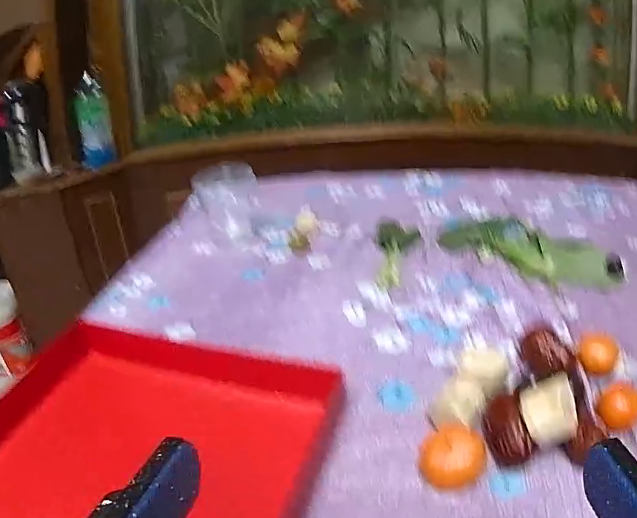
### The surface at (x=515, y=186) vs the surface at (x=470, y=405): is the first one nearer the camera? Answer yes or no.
No.

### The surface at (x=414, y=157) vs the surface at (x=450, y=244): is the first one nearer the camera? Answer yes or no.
No.

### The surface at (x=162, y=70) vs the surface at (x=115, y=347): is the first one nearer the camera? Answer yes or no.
No.

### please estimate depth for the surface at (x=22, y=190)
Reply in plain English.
Maybe 52.1 inches.

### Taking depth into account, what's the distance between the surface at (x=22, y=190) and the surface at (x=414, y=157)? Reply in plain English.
approx 51.9 inches

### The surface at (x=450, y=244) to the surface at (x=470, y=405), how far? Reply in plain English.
That's roughly 10.7 inches.

